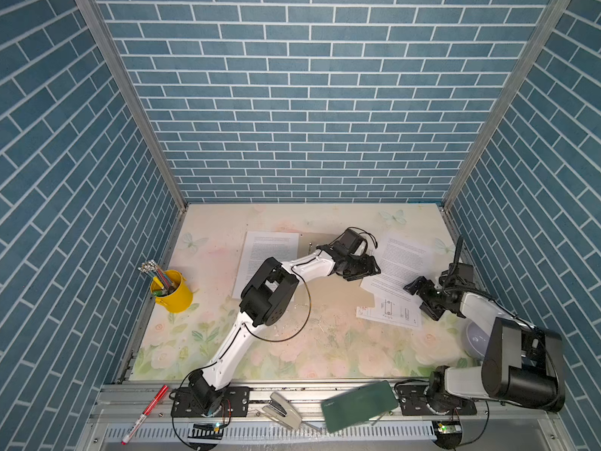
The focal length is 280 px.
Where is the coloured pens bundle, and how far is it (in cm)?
(151, 267), 82.8 cm
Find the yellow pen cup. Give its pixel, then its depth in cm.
(170, 289), 83.9 cm
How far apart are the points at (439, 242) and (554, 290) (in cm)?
41.4
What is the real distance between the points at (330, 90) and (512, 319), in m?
0.784
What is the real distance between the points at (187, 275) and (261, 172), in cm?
49.1
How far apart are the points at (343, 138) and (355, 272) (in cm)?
49.2
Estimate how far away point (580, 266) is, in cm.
66.8
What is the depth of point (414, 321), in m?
0.901
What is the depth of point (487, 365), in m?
0.471
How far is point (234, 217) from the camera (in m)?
1.199
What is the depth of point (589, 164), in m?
0.647
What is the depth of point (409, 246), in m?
1.101
